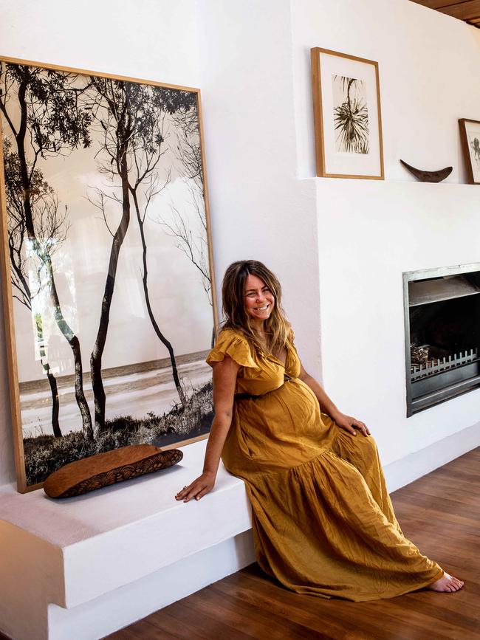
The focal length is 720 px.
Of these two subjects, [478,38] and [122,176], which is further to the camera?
[478,38]

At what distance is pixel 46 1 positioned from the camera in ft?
9.04

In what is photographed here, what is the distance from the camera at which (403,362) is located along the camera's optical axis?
3.57m

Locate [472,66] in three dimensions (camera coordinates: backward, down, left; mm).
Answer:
(-4207, -1474, -1356)

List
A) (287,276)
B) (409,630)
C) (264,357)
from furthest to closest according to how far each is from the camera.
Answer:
(287,276)
(264,357)
(409,630)

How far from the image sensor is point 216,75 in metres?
3.31

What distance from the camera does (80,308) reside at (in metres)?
2.83

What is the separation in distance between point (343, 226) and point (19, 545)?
1.84 meters

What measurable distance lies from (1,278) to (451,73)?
9.05 feet

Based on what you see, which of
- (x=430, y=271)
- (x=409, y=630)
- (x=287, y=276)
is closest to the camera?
(x=409, y=630)

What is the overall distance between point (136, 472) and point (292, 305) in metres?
1.02

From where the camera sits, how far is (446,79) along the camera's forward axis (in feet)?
13.0

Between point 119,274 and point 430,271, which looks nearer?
point 119,274

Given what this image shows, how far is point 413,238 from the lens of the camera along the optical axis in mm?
3625

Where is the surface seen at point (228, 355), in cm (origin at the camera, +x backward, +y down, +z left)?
(-259, 13, 4)

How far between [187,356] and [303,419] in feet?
2.39

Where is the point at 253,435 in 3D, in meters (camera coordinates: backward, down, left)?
(-2.71, 0.43, -0.05)

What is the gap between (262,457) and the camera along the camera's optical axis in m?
2.67

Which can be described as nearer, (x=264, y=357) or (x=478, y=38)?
(x=264, y=357)

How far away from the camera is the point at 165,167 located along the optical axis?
10.4 feet

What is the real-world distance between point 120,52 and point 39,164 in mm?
672

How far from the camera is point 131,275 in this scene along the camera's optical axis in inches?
119

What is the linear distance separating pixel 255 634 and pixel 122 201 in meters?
1.73
